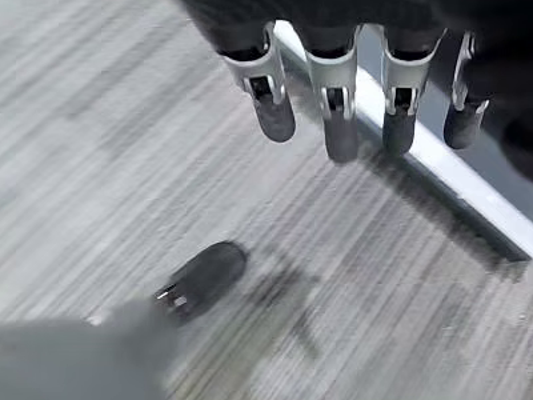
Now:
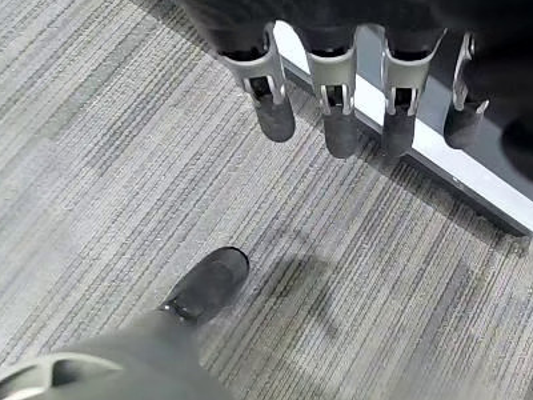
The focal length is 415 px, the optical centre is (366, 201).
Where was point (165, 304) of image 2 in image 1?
[161, 292]
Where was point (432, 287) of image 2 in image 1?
[426, 303]
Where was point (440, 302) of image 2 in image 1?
[433, 319]
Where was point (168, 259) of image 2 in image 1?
[168, 248]
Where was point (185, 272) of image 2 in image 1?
[184, 263]
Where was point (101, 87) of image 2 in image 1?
[125, 74]
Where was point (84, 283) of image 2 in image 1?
[82, 263]
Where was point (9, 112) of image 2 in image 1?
[32, 89]
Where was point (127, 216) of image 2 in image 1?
[132, 203]
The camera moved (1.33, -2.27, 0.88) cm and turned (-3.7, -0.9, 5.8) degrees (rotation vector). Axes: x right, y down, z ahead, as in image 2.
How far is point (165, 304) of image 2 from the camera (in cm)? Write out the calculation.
Match in image 1: (161, 292)
Lens distortion: small
With the camera's turn undone = (161, 292) rotated by (3.7, 0.9, -5.8) degrees = (180, 283)
Disparity in y = 283 - 304 = -21 px
Pixels from centre = 283 - 201 = 82 px
Depth = (focal length * move down - pixels from centre * move ahead) / disparity = (415 * (-2.27) - 82 * 0.88) / (-21) = (-942.05 - 72.16) / (-21) = -1014.21 / (-21) = 48.3 cm
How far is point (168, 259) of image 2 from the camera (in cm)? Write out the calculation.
Match in image 1: (168, 248)
Lens distortion: small
With the camera's turn undone = (168, 248) rotated by (3.7, 0.9, -5.8) degrees = (182, 240)
Disparity in y = 240 - 259 = -19 px
Pixels from centre = 240 - 201 = 39 px
Depth = (focal length * move down - pixels from centre * move ahead) / disparity = (415 * (-2.27) - 39 * 0.88) / (-19) = (-942.05 - 34.32) / (-19) = -976.37 / (-19) = 51.4 cm
